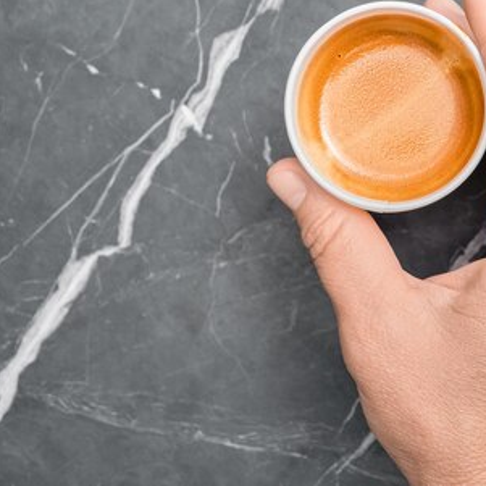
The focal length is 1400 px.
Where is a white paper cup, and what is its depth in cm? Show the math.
Pixel: (297, 81)
Endpoints: (351, 8), (417, 207)
Apparent size = sqrt((417 - 351)^2 + (207 - 8)^2) = 210 px
True size ≈ 6.1 cm
Distance = focal length * true size / apparent size = 1400 * 6.1 / 210 = 40.7 cm
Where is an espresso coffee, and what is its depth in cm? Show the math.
Pixel: (389, 107)
Endpoints: (314, 163), (467, 50)
Apparent size = sqrt((467 - 314)^2 + (163 - 50)^2) = 190 px
True size ≈ 5.8 cm
Distance = focal length * true size / apparent size = 1400 * 5.8 / 190 = 42.7 cm
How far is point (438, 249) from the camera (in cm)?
45.8
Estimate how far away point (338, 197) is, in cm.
41.5
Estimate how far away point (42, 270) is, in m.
0.458
